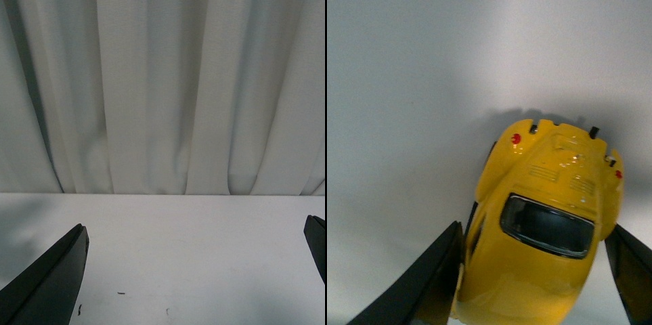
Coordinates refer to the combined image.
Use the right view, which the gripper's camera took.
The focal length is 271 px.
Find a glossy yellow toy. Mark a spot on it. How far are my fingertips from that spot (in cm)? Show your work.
Where the fingertips would meet: at (528, 223), depth ≈ 10.2 cm
Glossy yellow toy: at (549, 224), depth ≈ 7.5 cm
Forward = object depth − fingertip depth = 7.5 − 10.2 = -2.7 cm
Right of the fingertips ≈ 0.3 cm
Down from the fingertips ≈ -0.5 cm
Total distance = √(forward² + right² + down²) = √((-2.7)² + 0.3² + (-0.5)²) = 2.8 cm
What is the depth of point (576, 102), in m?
0.095
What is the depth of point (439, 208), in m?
0.120
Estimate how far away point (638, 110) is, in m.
0.093
